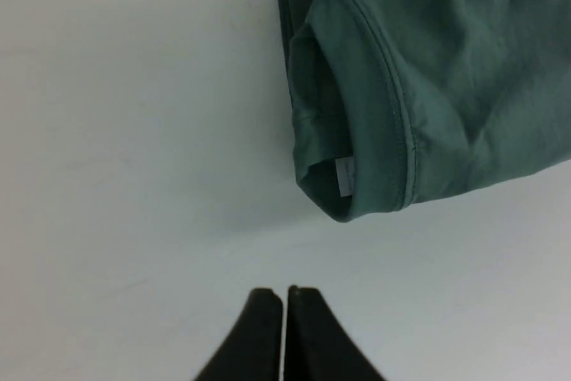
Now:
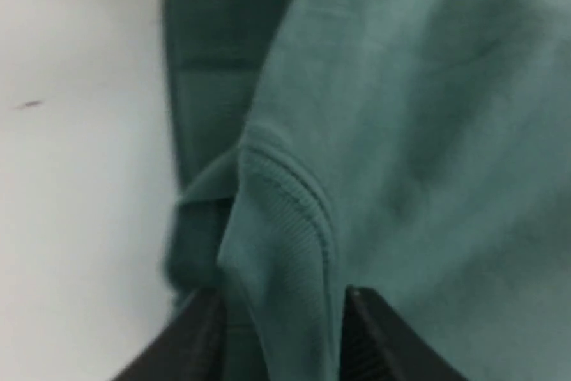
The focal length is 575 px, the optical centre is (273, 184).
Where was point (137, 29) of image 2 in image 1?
out of view
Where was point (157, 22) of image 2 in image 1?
out of view
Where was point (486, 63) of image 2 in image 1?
out of view
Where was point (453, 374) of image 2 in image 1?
on the gripper
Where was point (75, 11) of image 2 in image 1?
out of view
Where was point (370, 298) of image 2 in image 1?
on the gripper
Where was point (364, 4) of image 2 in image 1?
out of view
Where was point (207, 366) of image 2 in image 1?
on the gripper
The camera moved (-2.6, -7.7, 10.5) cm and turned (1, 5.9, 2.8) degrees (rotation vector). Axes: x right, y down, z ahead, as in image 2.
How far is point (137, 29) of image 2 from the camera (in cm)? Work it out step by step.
In image 1: out of view, so can't triangulate
Estimated depth ≈ 19.3 cm
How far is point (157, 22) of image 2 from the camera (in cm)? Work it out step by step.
In image 1: out of view, so can't triangulate
Estimated depth ≈ 19.4 cm
